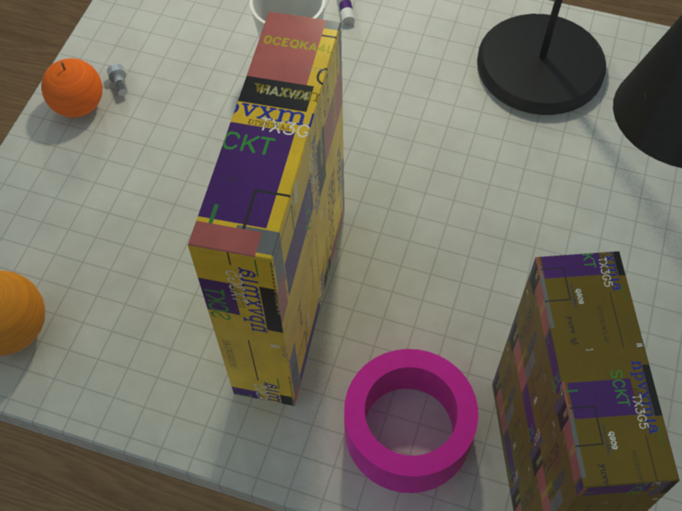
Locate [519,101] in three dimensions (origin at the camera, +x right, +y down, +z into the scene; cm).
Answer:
(18.5, -16.0, 94.8)

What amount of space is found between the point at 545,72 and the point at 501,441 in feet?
1.329

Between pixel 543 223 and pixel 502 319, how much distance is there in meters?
0.115

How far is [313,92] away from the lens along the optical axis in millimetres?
644

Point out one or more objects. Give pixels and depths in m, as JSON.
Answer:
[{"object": "bolt", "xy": [118, 77], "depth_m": 0.973}]

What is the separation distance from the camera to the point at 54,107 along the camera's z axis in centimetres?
93.4

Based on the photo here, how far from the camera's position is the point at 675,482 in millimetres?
538

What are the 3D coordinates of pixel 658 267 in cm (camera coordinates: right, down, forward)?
(30.0, 1.2, 86.4)

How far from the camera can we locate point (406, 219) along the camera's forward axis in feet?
2.937

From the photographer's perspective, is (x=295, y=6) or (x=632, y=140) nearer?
(x=632, y=140)

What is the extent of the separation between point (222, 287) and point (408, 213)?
0.316m

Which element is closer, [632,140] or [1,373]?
[632,140]

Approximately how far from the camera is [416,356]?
77.0 centimetres

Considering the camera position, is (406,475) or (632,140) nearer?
(632,140)

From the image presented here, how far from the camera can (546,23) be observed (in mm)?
999

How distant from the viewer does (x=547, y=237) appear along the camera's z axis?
88.3 cm

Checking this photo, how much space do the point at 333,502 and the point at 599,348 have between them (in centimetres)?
28.7

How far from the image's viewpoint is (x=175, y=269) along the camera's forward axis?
87.1 cm
